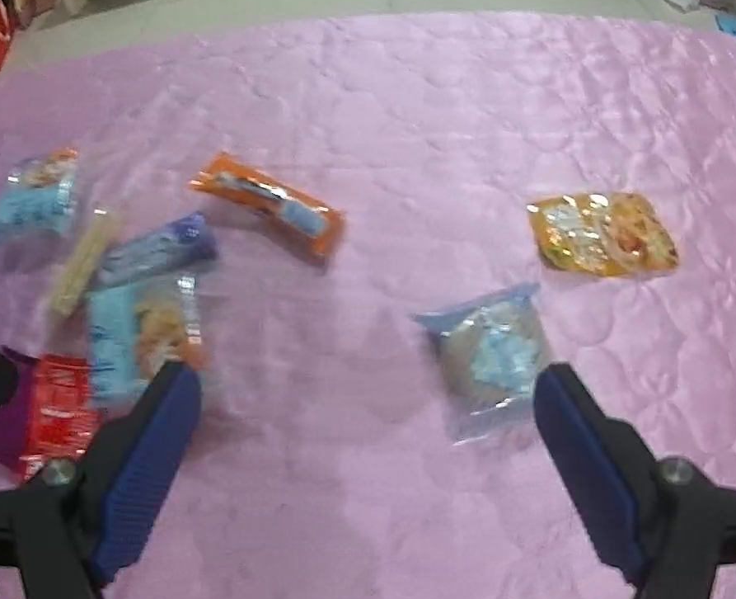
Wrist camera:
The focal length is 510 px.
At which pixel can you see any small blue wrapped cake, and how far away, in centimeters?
(489, 351), 24.2 centimeters
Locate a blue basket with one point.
The camera can't see the blue basket from here.
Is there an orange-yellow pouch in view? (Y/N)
Y.
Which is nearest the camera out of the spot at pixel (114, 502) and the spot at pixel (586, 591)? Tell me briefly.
The spot at pixel (114, 502), I think.
